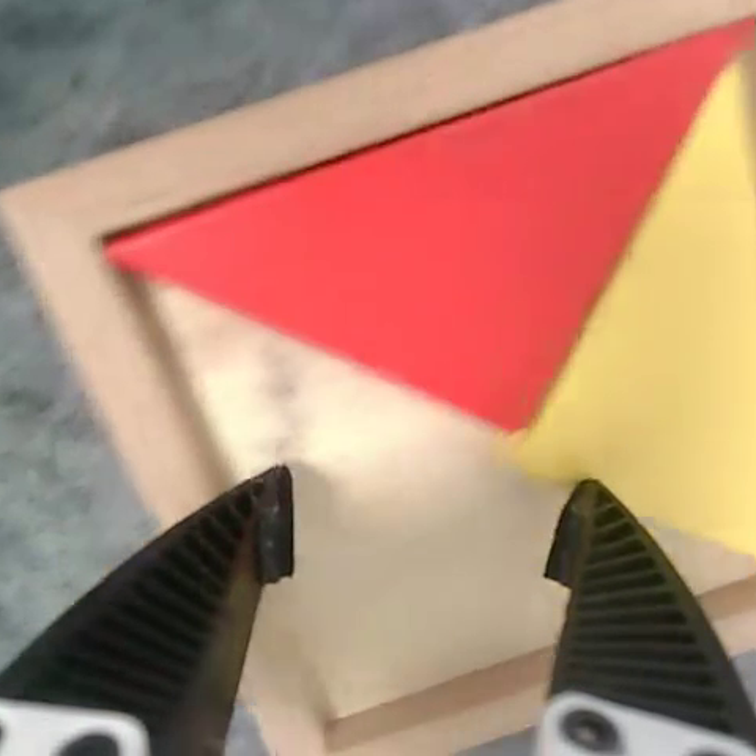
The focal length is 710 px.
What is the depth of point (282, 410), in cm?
12.0
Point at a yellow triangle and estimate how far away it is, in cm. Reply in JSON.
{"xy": [674, 405], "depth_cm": 12.3}
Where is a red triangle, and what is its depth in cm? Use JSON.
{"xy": [446, 255], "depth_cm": 11.1}
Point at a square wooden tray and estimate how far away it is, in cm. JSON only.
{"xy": [405, 641], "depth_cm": 13.7}
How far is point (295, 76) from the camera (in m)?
0.106
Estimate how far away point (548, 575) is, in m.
0.112
